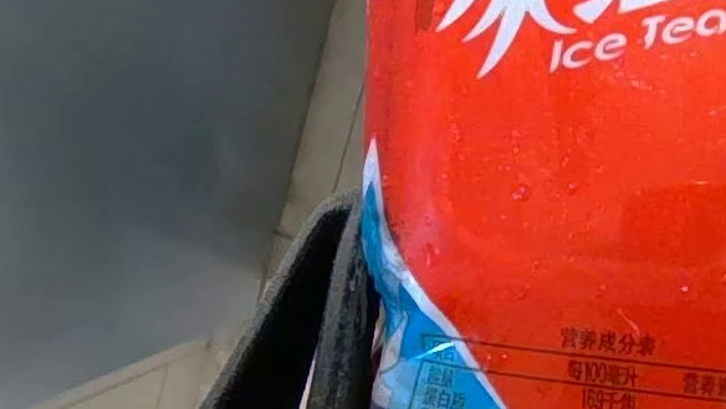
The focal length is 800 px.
the surface at x=138, y=113 depth (from camera) (inches) = 39
which farther the surface at x=59, y=290 or the surface at x=182, y=388 = surface at x=182, y=388
the surface at x=103, y=244 distance from viewpoint (inches) = 40
range to the surface at x=202, y=169 (inches) = 44
